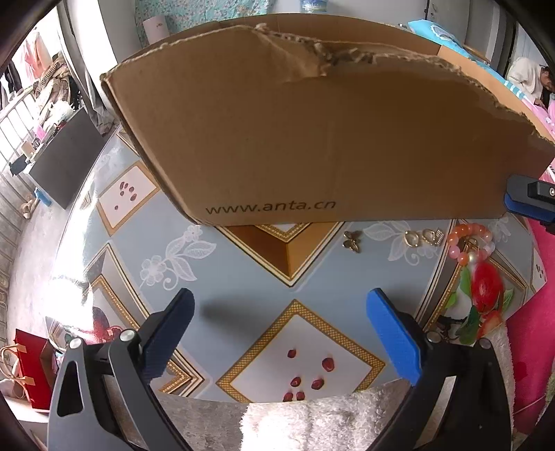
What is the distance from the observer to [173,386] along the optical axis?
0.095 m

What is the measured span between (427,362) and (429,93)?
0.097m

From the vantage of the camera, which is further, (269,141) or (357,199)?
(357,199)

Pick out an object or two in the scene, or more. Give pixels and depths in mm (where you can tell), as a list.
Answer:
- butterfly charm (352,241): 134 mm
- red gift bag (30,368)
- white fluffy cloth (312,420)
- open cardboard box (312,139): 81 mm
- orange-pink bead bracelet (468,246)

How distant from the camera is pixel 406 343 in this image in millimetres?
62

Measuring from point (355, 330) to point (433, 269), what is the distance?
74 millimetres

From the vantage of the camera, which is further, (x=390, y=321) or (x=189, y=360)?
(x=189, y=360)

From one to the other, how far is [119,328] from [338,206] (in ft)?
0.571

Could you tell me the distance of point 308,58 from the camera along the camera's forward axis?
0.049 meters

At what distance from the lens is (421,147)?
0.079 meters

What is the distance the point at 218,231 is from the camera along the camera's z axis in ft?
0.474

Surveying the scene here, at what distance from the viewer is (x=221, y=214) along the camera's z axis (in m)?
0.131

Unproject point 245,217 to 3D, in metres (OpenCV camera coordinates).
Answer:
(-0.021, -0.011, 0.135)

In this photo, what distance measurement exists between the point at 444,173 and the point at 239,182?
0.117m

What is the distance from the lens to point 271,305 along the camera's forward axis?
11.9 centimetres

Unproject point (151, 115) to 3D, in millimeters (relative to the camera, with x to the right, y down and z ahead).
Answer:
(-50, -47, 64)

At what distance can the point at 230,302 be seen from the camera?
0.396 ft

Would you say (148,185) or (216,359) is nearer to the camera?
(216,359)
